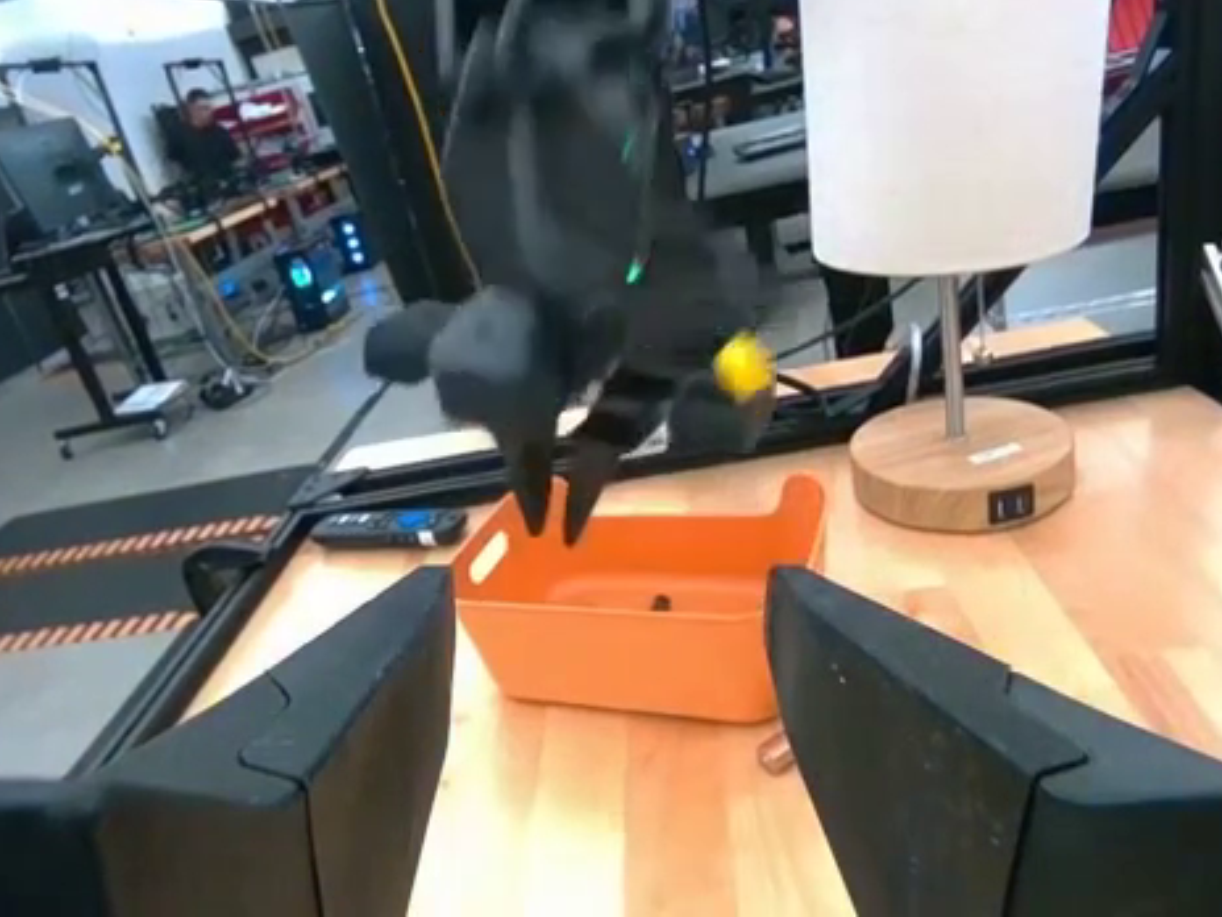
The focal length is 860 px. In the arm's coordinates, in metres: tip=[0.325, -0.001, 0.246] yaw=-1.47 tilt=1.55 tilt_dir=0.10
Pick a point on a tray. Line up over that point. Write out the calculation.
Tray: at (612, 623)
Going straight down, the gripper lands: below the image
Error right in the image ≈ -0.025 m
Error up in the image ≈ 0.263 m
Image right, in the arm's axes = (cos(yaw), sin(yaw)) = (cos(-1.47), sin(-1.47)) = (0.101, -0.995)
Image up, in the arm's axes = (-sin(yaw), cos(yaw)) = (0.995, 0.101)
Move = error right × image right + error up × image up = -0.025 × (0.101, -0.995) + 0.263 × (0.995, 0.101) = (0.259, 0.051) m
Goal = tip + move = (0.325, -0.001) + (0.259, 0.051) = (0.584, 0.050) m
Length of the move = √(0.259² + 0.051²) = 0.264 m
Lined up before moving (within 0.02 m)? 0.264 ≥ 0.02, so no
